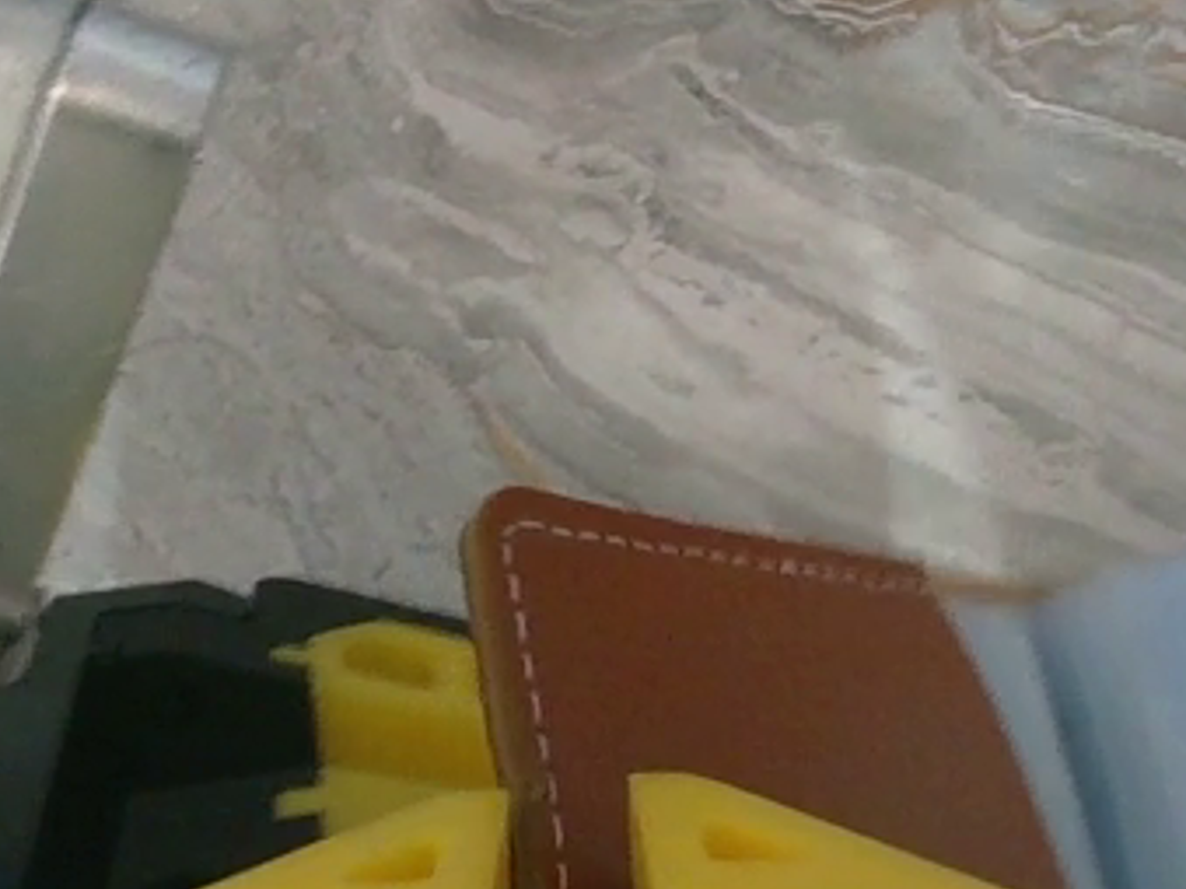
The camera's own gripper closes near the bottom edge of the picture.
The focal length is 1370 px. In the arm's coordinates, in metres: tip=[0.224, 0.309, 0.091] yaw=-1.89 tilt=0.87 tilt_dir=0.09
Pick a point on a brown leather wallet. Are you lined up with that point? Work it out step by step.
Brown leather wallet: pixel (799, 673)
Where the gripper would land if lowered vertically: (572, 851)
Offset right in the picture ≈ 0.009 m
Offset up in the picture ≈ 0.014 m
Picture right, in the arm's axes = (cos(yaw), sin(yaw)) = (cos(-1.89), sin(-1.89)) = (-0.314, -0.949)
Picture up, in the arm's axes = (-sin(yaw), cos(yaw)) = (0.949, -0.314)
Move = offset right * picture right + offset up * picture up = 0.009 * (-0.314, -0.949) + 0.014 * (0.949, -0.314) = (0.010, -0.013) m
Target = tip + move = (0.224, 0.309) + (0.010, -0.013) = (0.234, 0.296) m
Length of the move = sqrt(0.010^2 + (-0.013)^2) = 0.016 m
Lined up (within 0.02 m)? 0.016 < 0.02, so yes
